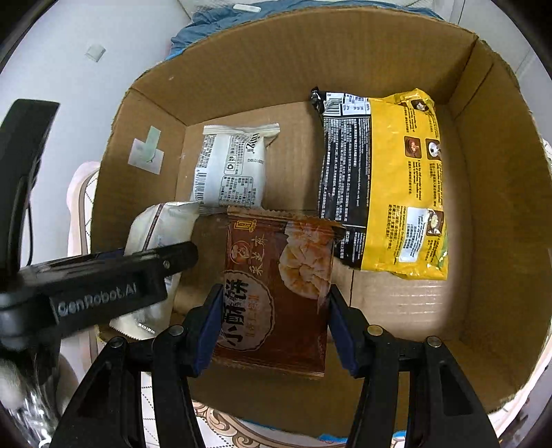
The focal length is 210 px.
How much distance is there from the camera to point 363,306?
0.163 meters

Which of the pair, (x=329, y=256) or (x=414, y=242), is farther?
(x=414, y=242)

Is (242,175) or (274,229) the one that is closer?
(274,229)

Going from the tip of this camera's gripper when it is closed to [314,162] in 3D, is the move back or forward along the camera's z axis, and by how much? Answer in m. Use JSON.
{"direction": "forward", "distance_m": 0.057}

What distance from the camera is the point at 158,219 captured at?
0.131 m

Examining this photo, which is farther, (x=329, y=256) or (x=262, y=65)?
(x=262, y=65)

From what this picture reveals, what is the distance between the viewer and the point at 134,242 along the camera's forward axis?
0.130 metres

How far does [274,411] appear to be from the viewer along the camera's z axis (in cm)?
8.3

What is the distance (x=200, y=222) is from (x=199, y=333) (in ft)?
0.523

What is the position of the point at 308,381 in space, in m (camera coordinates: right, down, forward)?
(0.022, 0.094, 0.111)

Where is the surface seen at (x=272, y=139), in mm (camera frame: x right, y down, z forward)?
(-2, -88, 186)

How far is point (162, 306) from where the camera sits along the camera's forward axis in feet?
0.437

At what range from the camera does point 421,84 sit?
0.128 metres

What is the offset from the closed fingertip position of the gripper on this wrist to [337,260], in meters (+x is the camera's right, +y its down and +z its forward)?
(0.052, -0.013, 0.044)

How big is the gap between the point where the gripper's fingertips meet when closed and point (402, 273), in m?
0.093

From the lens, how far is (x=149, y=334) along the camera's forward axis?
0.127 m

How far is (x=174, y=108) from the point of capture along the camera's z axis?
197 millimetres

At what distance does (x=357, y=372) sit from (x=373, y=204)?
0.108 meters

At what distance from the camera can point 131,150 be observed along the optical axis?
0.172m

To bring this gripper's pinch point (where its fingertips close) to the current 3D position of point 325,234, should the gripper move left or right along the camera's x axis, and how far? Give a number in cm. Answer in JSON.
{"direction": "right", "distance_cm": 2.3}

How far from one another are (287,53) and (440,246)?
0.619 feet

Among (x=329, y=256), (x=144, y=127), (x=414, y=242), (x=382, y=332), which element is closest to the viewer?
(x=382, y=332)

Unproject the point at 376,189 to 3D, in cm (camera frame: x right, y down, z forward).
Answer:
(7.0, -3.0, 13.2)

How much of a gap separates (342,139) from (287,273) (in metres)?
0.109

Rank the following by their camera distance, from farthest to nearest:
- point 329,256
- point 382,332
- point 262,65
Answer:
point 262,65 → point 329,256 → point 382,332

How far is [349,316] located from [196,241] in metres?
0.178

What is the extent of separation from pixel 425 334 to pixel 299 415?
13.8 cm
